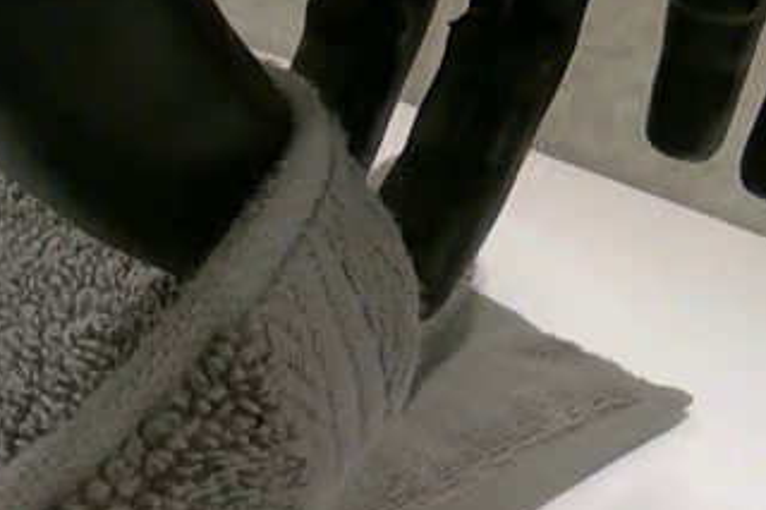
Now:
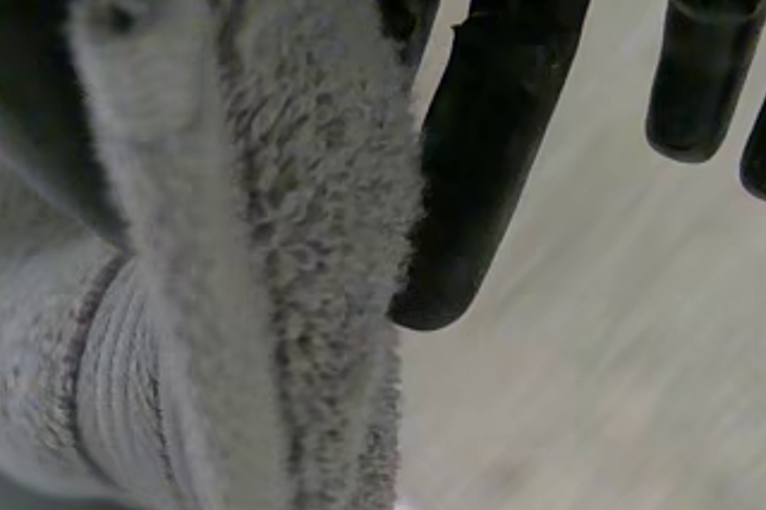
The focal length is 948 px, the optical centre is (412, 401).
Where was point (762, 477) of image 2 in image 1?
out of view
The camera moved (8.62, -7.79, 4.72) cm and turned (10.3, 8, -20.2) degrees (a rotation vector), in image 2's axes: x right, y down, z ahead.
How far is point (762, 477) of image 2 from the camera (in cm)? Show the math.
Match in image 1: out of view, so can't triangulate
Depth by eye ≈ 59.8 cm
